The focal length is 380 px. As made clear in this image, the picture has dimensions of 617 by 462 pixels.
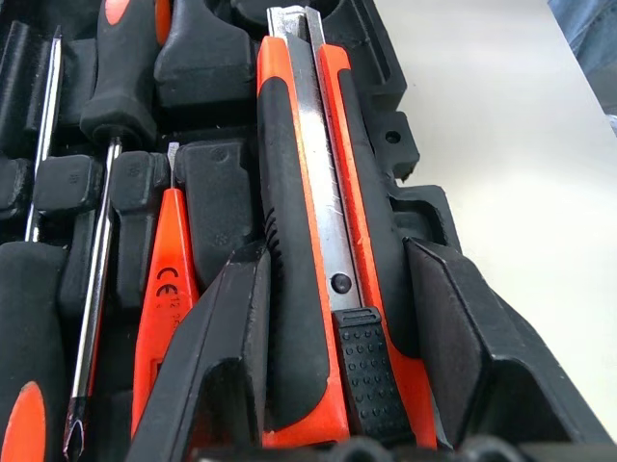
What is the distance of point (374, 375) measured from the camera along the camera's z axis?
0.08 meters

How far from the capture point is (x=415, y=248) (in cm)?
8.8

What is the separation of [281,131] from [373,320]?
54 millimetres

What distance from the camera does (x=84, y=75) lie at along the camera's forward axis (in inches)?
5.58

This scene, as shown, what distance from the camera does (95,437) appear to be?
0.09 metres

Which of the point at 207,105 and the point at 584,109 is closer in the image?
the point at 207,105

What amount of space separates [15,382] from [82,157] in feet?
0.21

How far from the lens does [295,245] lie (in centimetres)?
8.9

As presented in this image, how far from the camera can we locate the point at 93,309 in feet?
0.33

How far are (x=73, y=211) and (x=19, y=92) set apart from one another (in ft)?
0.19

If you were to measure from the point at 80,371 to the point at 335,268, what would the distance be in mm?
68

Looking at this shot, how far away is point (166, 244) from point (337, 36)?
10.1 centimetres

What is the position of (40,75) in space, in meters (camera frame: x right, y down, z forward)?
(-0.100, -0.060, 0.140)

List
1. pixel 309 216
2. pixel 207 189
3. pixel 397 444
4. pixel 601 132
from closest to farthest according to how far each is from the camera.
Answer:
1. pixel 397 444
2. pixel 309 216
3. pixel 207 189
4. pixel 601 132

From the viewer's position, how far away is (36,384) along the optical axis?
90 mm

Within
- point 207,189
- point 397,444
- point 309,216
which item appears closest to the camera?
point 397,444

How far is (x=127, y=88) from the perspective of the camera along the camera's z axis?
12.7 centimetres

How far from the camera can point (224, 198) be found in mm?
113

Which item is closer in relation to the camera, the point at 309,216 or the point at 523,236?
the point at 309,216

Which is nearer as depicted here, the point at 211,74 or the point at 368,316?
the point at 368,316

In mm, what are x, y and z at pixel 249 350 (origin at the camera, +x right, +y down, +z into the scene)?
(-9, 19, 61)

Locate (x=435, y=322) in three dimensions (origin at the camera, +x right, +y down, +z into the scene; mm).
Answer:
(25, 18, 76)

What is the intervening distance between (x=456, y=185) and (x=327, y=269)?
77 millimetres
